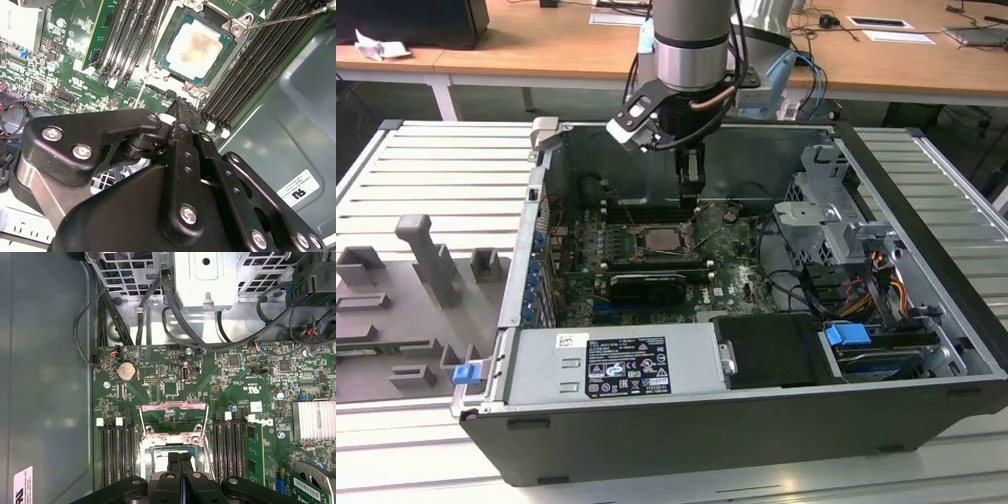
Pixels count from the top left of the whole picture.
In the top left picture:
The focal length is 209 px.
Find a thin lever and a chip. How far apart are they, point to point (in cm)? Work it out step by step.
Thin lever: at (294, 19), depth: about 17.8 cm
Chip: at (197, 44), depth: about 19.0 cm
Gap in the image plane: about 8.4 cm
Depth gap = 19.0 - 17.8 = 1.2 cm
Total distance = sqrt(gap in the image plane^2 + depth gap^2) = sqrt(8.4^2 + 1.2^2) = 8.5 cm
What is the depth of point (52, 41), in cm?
19.9
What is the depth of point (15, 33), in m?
0.189
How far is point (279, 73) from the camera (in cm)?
21.0
